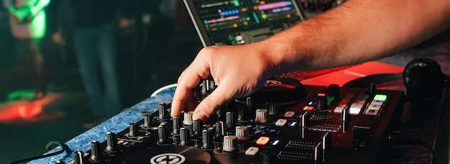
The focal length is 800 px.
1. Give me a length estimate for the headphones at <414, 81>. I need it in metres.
0.19
